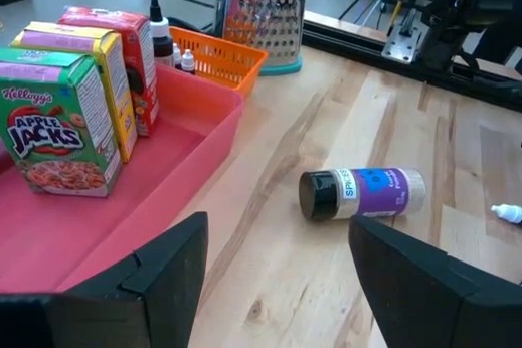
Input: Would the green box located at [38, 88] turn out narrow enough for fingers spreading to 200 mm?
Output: Yes.
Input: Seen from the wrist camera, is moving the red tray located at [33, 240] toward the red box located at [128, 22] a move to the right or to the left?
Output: Right.
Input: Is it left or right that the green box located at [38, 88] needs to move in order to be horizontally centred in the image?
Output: Right.
